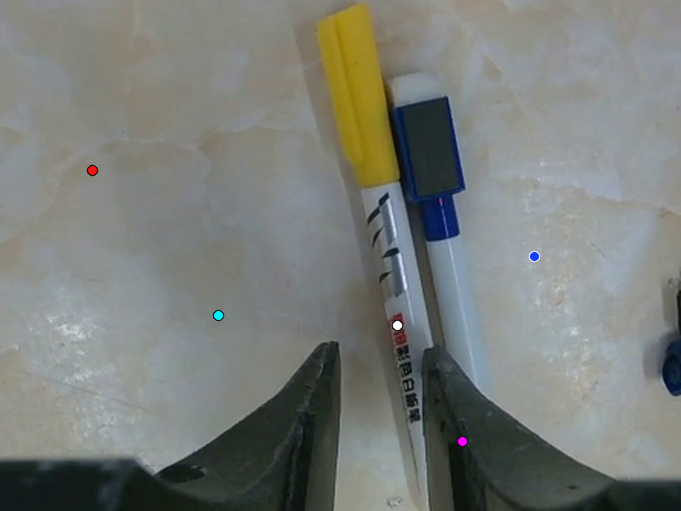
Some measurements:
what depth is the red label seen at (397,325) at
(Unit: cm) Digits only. 15.0
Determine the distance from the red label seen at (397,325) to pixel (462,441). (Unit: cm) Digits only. 6.5
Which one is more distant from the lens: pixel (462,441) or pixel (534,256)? pixel (534,256)
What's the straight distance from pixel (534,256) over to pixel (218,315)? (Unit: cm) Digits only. 8.5
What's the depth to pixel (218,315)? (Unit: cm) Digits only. 15.6
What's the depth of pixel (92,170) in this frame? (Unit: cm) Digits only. 14.9
